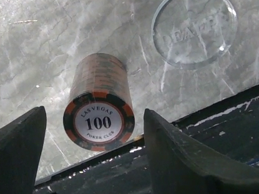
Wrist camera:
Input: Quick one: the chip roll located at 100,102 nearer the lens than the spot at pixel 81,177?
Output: yes
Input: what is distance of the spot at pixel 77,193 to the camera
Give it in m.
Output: about 0.262 m
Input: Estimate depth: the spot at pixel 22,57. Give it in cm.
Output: about 19.6 cm
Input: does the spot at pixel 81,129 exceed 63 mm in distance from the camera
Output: yes
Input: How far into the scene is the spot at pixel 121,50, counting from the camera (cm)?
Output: about 19.9 cm
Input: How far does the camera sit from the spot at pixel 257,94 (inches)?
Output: about 8.8 in
